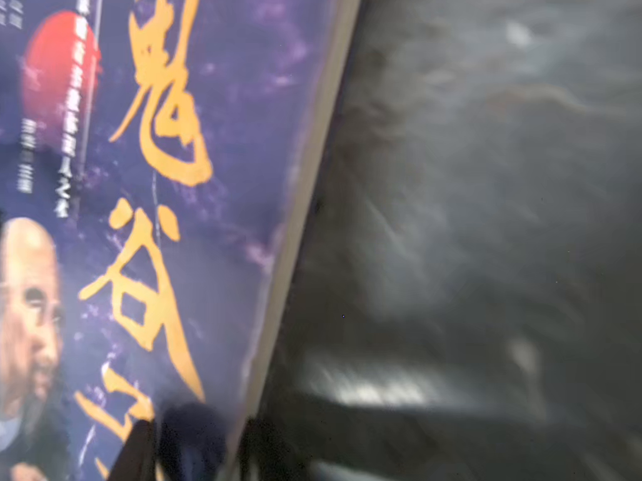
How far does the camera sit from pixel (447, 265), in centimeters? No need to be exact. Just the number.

7

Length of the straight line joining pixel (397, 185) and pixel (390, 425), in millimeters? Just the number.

39

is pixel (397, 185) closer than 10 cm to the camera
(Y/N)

Y

